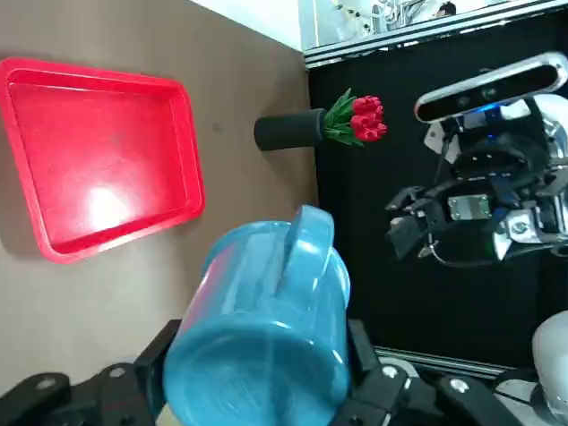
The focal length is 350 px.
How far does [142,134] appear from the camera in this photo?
62.2 centimetres

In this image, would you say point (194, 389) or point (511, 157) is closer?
point (194, 389)

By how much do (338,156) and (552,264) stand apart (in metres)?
0.787

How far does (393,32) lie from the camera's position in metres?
1.163

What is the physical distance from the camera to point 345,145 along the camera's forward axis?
1307 mm

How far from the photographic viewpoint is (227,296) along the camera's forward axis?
0.118 m

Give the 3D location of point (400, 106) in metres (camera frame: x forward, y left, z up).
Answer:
(1.204, -0.405, 0.371)

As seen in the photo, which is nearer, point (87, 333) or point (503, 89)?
point (503, 89)

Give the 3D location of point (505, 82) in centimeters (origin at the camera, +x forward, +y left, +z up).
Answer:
(16.9, -10.8, 6.4)

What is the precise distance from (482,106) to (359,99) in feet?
2.267

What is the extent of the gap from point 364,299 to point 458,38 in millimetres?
979

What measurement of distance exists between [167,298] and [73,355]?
0.618ft

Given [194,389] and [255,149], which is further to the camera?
[255,149]

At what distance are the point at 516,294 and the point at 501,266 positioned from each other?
108 mm

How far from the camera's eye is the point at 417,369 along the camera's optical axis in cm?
128.6

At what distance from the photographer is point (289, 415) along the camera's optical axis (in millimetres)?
117

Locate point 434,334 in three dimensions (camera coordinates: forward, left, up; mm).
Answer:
(1296, -567, -459)

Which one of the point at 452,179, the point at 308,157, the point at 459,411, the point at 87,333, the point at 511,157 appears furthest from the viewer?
the point at 308,157

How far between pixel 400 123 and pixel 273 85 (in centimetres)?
46.9

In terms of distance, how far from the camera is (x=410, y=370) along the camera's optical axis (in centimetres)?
128.2

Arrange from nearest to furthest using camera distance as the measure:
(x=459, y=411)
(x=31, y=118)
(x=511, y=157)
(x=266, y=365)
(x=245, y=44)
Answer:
1. (x=459, y=411)
2. (x=266, y=365)
3. (x=511, y=157)
4. (x=31, y=118)
5. (x=245, y=44)

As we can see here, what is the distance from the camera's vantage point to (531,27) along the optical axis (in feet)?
3.378

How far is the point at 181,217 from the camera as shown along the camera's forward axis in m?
0.660
